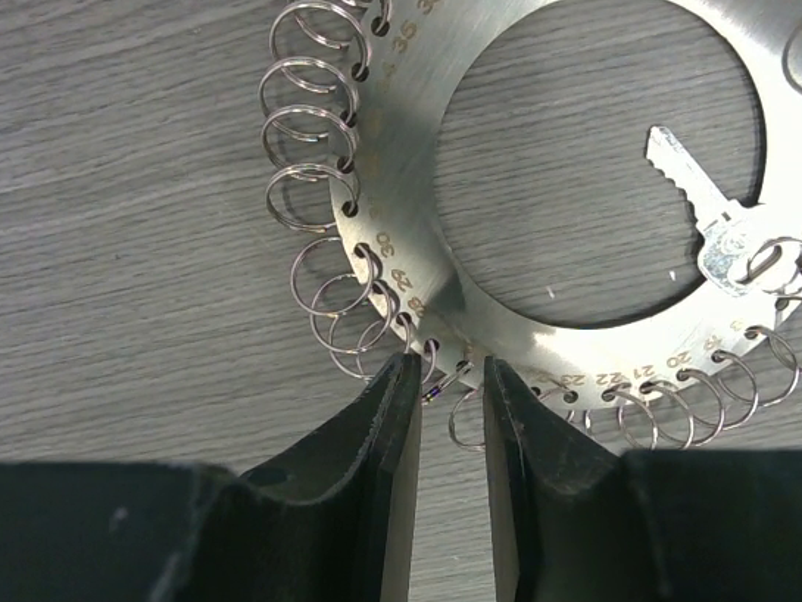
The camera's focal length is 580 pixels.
Is the separation between the thin key at column 665, row 153 and the tool tip below 20 centimeters? Return a boolean.
=> True
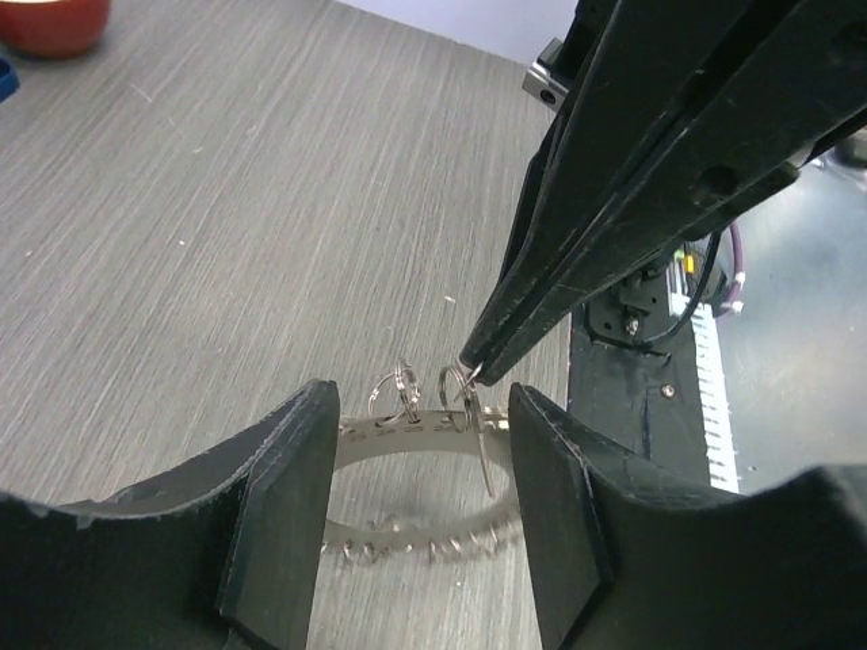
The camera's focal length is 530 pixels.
Is the separation between the red bowl at column 41, row 27 and the tool tip below 63 centimeters? Return a boolean.
=> True
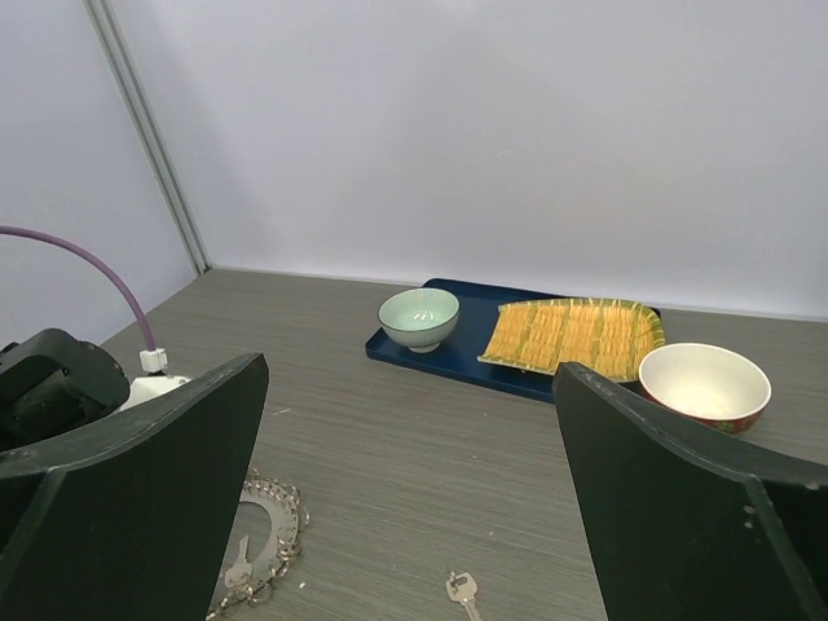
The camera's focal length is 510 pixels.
Is the separation between the silver key at column 461, row 588 and the tool tip below 64 centimeters? Return a boolean.
=> True
